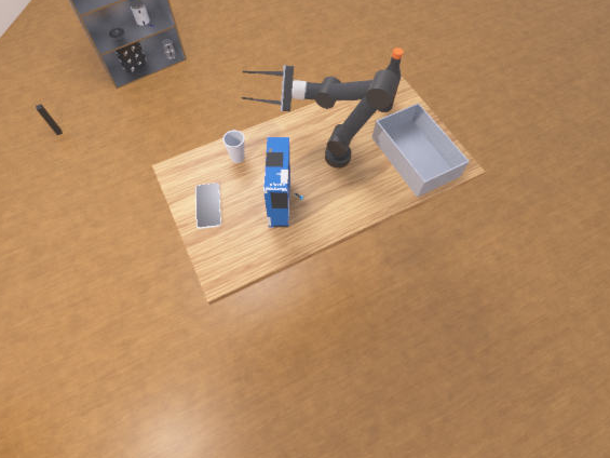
camera depth of the box at (x=278, y=182) = 1.0 metres.
depth at the spot at pixel (x=148, y=118) = 2.6 metres.
camera range to the bin at (x=419, y=149) = 1.3 metres.
depth of the phone at (x=207, y=205) = 1.2 metres.
estimated depth of the spot at pixel (x=466, y=414) = 1.8 metres.
front-most of the spot at pixel (x=305, y=75), the spot at pixel (x=295, y=219) = The spot at pixel (x=295, y=219).
camera range to the cup at (x=234, y=151) = 1.2 metres.
the spot at pixel (x=295, y=314) range from camera = 2.0 metres.
